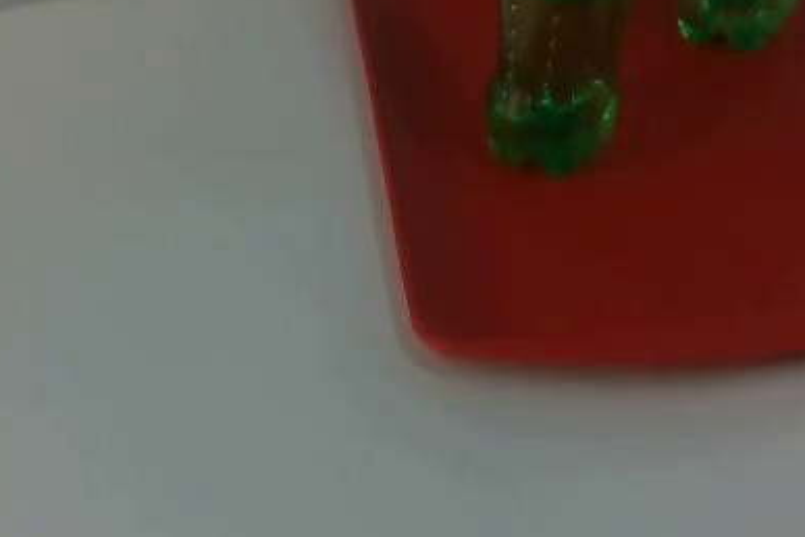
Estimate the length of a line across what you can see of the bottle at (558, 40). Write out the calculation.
True span ≈ 5.2 cm
Edges: (502, 35), (617, 47)
Span in the image = √((617 − 502)² + (47 − 35)²) = 116 px
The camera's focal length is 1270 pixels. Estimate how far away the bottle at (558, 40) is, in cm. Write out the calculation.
Distance = focal length × true span / span in the image = 1270 × 5.2 / 116 = 56.9 cm
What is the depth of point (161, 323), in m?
0.560
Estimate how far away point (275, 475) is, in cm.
50.3
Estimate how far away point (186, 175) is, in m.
0.626
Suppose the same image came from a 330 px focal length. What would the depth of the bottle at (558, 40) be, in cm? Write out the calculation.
Distance = focal length × true span / span in the image = 330 × 5.2 / 116 = 14.8 cm
